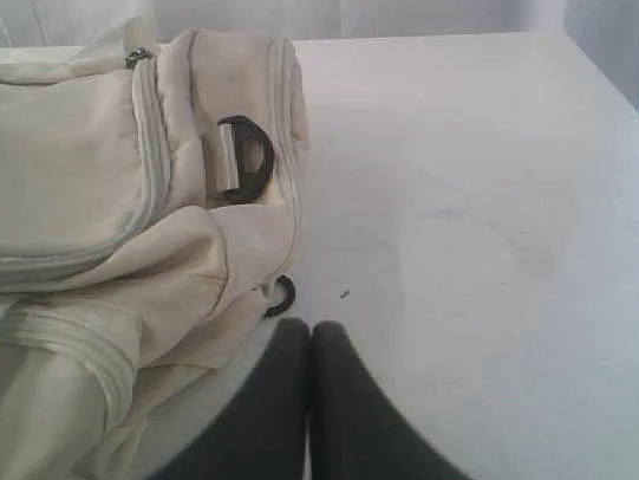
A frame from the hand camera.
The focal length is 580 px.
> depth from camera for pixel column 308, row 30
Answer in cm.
Pixel column 308, row 30 sits about 78 cm away.
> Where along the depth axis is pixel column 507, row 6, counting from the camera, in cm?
Roughly 75 cm from the viewpoint.
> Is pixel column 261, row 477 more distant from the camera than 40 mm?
Yep.
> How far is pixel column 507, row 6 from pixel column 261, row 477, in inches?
Close to 32 in.
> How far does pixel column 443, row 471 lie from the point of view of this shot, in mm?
Close to 72 mm.
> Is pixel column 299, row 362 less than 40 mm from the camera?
Nope.
